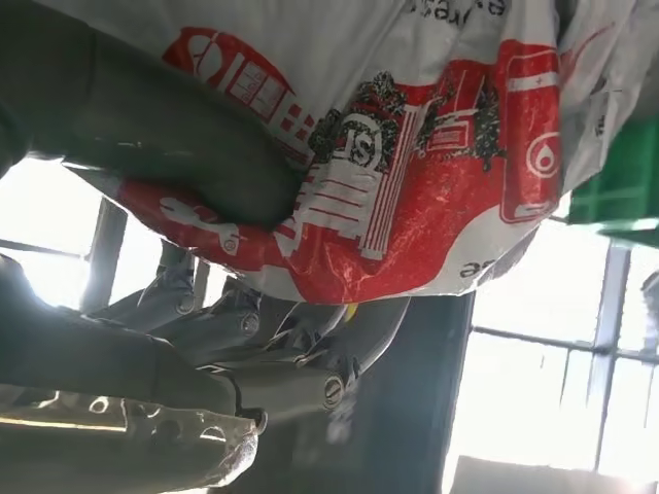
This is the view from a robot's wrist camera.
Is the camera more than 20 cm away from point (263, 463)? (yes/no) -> Yes
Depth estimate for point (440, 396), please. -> 34 cm
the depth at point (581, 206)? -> 45 cm
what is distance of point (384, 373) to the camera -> 32 cm
